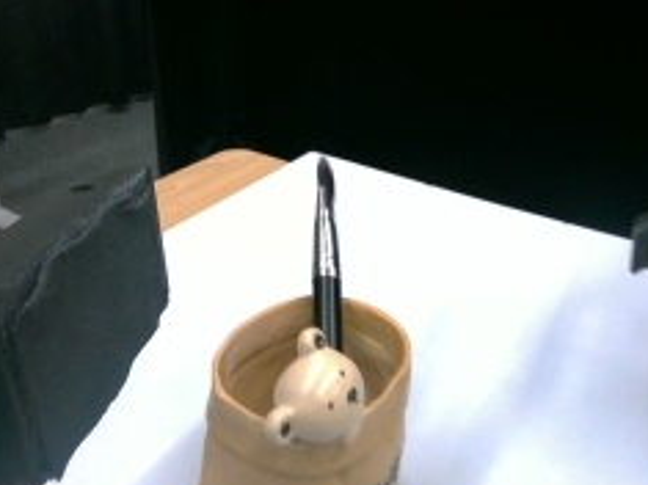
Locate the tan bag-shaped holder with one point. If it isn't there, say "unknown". (304, 439)
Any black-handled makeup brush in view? Yes.
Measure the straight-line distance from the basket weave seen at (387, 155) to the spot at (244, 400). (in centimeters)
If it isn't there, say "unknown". unknown
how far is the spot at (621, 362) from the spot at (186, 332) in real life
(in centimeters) 25.7
